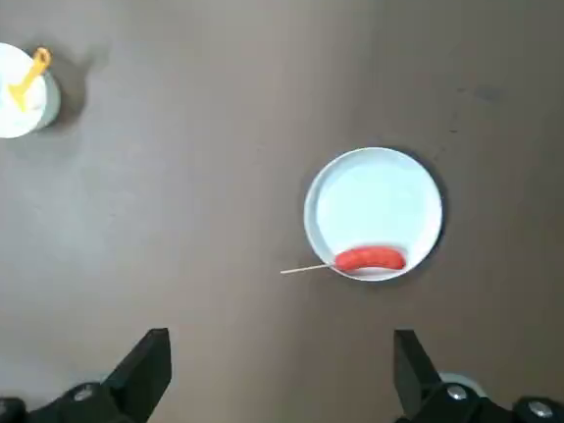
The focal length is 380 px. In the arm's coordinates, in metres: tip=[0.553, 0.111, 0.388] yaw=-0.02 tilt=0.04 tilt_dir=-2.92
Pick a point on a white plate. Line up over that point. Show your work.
White plate: at (373, 199)
Where the gripper would land: (311, 205)
Error right in the image ≈ 0.086 m
Error up in the image ≈ 0.007 m
Image right, in the arm's axes = (cos(yaw), sin(yaw)) = (cos(-0.02), sin(-0.02)) = (1.000, -0.020)
Image up, in the arm's axes = (-sin(yaw), cos(yaw)) = (0.020, 1.000)
Move = error right × image right + error up × image up = 0.086 × (1.000, -0.020) + 0.007 × (0.020, 1.000) = (0.086, 0.005) m
Target = tip + move = (0.553, 0.111) + (0.086, 0.005) = (0.639, 0.116) m
Length of the move = √(0.086² + 0.005²) = 0.086 m
Lined up before the move (within 0.02 m)? 0.086 ≥ 0.02, so no
